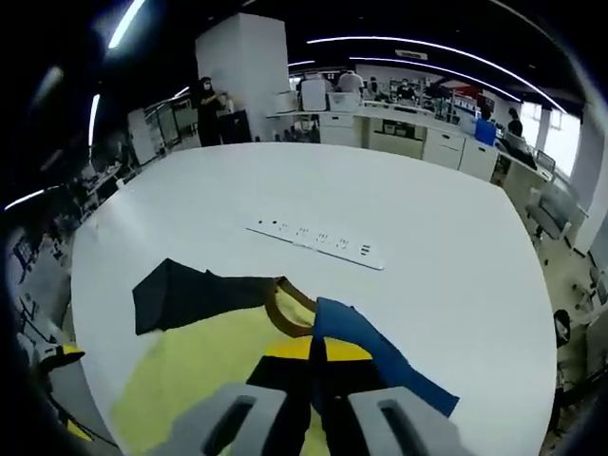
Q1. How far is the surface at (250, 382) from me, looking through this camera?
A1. roughly 6.0 centimeters

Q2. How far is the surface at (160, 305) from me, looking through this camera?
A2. roughly 27.2 centimeters

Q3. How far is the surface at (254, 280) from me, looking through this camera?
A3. roughly 30.9 centimeters

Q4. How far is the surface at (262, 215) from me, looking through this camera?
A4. roughly 44.3 centimeters

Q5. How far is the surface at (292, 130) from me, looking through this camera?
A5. roughly 253.9 centimeters

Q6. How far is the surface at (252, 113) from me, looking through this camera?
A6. roughly 213.2 centimeters

